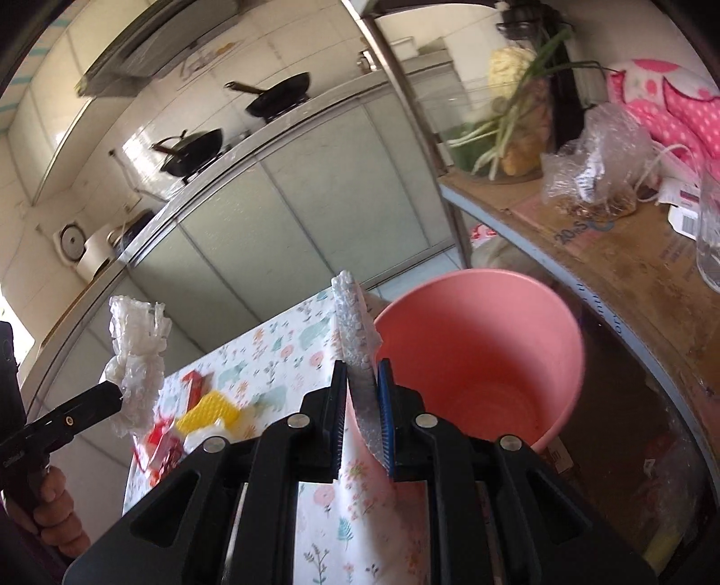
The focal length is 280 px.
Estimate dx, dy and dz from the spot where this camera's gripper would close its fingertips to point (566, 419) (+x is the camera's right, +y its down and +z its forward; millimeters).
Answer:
(145, 51, 13)

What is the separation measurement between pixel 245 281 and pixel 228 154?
0.508 metres

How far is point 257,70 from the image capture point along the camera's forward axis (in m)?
0.983

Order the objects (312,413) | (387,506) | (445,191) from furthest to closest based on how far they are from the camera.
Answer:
1. (445,191)
2. (387,506)
3. (312,413)

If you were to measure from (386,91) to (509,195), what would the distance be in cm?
69.1

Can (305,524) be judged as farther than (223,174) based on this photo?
No

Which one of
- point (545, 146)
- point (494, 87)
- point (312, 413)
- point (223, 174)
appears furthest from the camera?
point (223, 174)

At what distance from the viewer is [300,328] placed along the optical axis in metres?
0.387

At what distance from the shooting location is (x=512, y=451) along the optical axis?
0.202 ft

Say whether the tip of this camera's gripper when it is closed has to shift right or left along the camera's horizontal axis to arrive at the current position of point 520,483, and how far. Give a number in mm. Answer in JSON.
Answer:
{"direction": "right", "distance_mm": 39}

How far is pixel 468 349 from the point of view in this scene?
1.136ft

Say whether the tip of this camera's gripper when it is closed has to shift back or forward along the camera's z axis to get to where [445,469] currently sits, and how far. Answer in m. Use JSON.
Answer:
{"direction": "back", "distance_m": 0.071}

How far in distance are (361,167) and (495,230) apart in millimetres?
658

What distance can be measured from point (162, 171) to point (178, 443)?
1.175 metres

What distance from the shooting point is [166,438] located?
0.263 m

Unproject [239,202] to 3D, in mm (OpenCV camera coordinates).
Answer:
(-430, -334, 871)

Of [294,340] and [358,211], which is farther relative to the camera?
[358,211]

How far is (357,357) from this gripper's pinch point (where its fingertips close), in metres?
0.013

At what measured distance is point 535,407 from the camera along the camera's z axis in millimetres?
323

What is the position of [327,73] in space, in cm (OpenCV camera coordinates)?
(-17.2, -114.0, 106.8)

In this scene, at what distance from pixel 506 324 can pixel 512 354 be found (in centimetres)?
5.5

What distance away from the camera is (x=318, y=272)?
1.092 meters

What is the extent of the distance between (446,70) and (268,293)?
3.652ft

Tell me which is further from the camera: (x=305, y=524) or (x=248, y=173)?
(x=248, y=173)

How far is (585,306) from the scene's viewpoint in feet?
0.720

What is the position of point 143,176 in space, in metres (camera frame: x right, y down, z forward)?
(-1.284, -0.710, 1.140)

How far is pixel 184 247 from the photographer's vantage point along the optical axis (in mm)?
913
